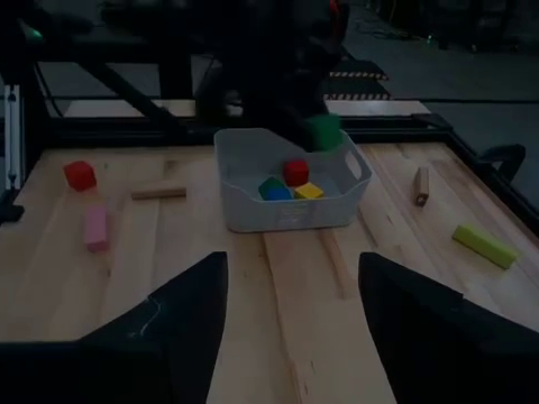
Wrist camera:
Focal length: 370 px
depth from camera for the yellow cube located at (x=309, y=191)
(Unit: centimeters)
Depth: 49.5 cm.
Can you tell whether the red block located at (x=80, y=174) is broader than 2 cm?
Yes.
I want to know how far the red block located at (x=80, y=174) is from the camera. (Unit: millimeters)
The camera is 510 mm from the red block located at (x=80, y=174).
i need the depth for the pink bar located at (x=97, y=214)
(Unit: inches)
18.4 in.
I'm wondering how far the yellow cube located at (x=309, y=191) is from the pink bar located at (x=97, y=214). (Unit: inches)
About 11.0 in, straight-line.
